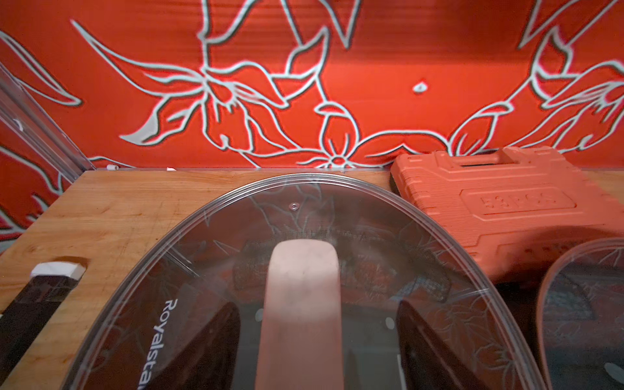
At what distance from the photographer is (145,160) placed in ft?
1.39

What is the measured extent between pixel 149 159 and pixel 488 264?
555mm

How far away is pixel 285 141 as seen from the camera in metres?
0.40

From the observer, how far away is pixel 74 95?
340mm

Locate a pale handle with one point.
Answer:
[302, 287]

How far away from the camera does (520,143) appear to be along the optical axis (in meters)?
0.40

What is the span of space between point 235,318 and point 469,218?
0.920 feet

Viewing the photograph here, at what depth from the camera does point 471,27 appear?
0.28m

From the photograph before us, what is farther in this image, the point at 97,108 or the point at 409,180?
the point at 97,108

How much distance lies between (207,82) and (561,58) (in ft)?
1.68

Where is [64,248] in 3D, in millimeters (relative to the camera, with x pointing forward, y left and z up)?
(304, 351, -79)

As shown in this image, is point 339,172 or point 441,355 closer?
point 441,355

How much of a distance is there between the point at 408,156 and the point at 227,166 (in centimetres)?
33.2

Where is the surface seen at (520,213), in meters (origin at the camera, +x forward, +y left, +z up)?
(0.271, -0.255, -0.029)

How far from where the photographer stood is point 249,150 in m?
0.41

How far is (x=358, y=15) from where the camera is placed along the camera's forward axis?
0.27 metres

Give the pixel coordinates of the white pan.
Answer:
(216, 256)

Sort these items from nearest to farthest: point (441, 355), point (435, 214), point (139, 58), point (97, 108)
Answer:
point (441, 355) < point (435, 214) < point (139, 58) < point (97, 108)

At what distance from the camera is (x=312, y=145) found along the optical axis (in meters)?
0.40
